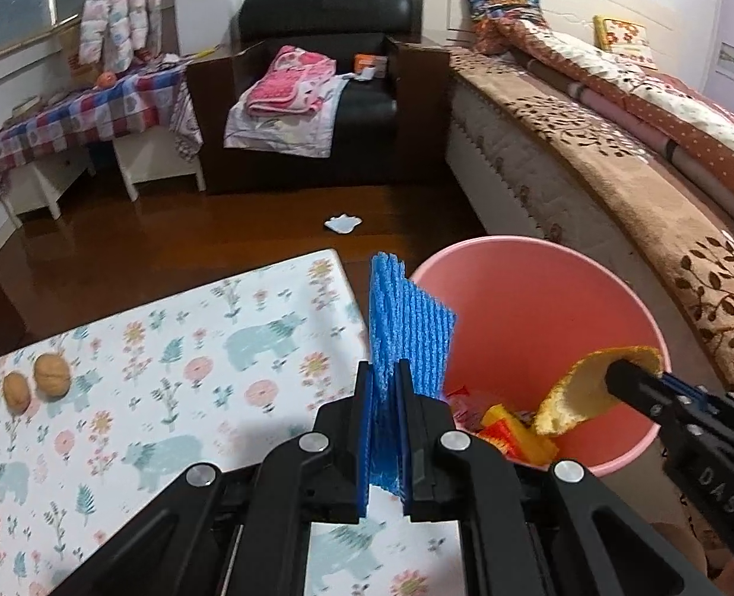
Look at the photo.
Input: Tell me whether pixel <165, 452> is closer to the camera than pixel <333, 222>. Answer yes or no.
Output: yes
Input: Need the camera-distance difference: pixel <359, 159> minus pixel <590, 228>.
Output: 28.2 inches
Input: Check which of pixel <139, 208> and pixel <588, 140> is farther from the camera.
Output: pixel <139, 208>
Input: Distance between pixel <165, 452> and pixel <590, 228> please
Output: 26.2 inches
Input: how about pixel <515, 150>, is it farther than 20 inches from the camera
Answer yes or no.
Output: yes
Input: how far is pixel <588, 140> from pixel <139, 208> in real life
Output: 63.3 inches
